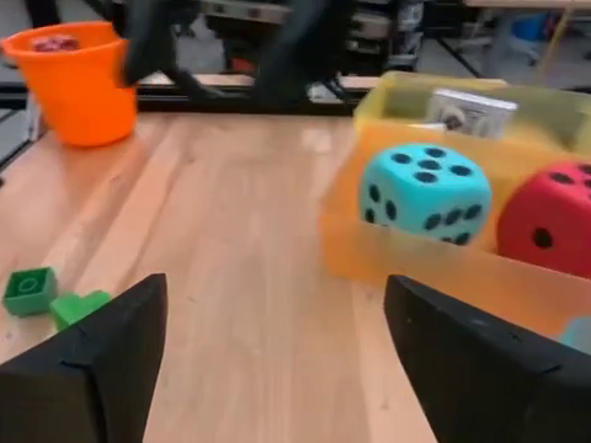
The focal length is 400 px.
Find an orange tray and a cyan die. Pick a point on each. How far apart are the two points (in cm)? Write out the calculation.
Orange tray: at (402, 265), depth ≈ 30.3 cm
Cyan die: at (425, 191), depth ≈ 30.0 cm
Difference across the image ≈ 5.8 cm
Depth difference = 30.3 - 30.0 = 0.3 cm
Distance = sqrt(difference across the image^2 + depth difference^2) = sqrt(5.8^2 + 0.3^2) = 5.8 cm
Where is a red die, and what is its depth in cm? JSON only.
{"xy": [574, 222], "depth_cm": 28.5}
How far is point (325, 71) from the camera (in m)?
0.222
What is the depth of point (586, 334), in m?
0.215
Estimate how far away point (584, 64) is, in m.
3.132
